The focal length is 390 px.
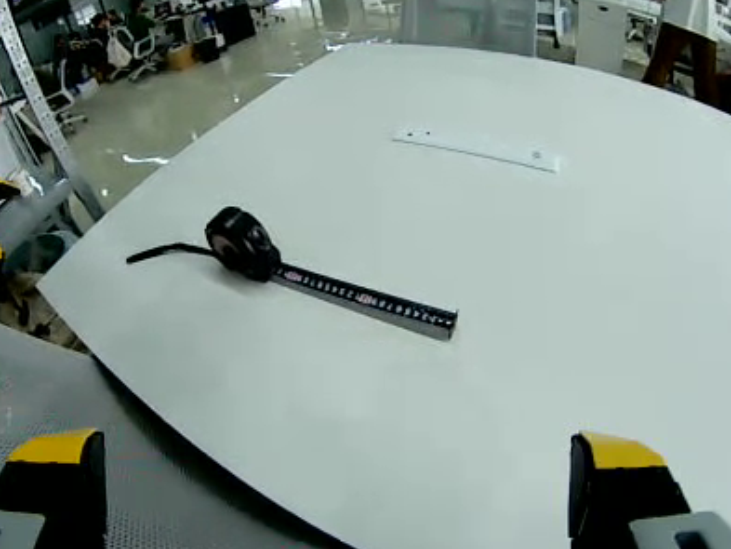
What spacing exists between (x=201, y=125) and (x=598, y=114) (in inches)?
118.45

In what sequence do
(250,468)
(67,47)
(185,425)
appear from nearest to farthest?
1. (250,468)
2. (185,425)
3. (67,47)

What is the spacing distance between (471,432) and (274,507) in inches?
7.55

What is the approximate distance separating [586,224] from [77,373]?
68.6 centimetres

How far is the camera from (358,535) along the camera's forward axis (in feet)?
0.913

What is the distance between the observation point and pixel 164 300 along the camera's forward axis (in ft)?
1.570

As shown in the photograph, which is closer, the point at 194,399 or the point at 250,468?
the point at 250,468

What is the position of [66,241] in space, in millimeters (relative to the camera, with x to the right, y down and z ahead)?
(-1199, -121, 1252)

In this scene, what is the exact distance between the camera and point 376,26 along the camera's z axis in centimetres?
414.4

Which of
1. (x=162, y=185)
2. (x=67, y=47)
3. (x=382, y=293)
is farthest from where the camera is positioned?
(x=67, y=47)

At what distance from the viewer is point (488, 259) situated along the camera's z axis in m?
0.466

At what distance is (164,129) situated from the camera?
298.1cm

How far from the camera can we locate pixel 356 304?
1.421 feet

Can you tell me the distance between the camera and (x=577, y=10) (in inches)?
88.66

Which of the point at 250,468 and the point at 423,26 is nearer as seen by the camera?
the point at 250,468

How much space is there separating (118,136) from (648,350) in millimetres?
4098

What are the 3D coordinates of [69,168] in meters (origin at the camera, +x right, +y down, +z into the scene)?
(-0.875, -0.310, 0.902)

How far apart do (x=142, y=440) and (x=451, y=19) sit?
133.9 cm

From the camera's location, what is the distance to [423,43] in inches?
45.58

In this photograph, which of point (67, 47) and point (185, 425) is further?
point (67, 47)

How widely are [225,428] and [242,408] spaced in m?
0.028

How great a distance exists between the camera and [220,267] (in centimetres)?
50.8

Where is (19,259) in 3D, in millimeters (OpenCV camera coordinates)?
(-1263, -35, 1038)
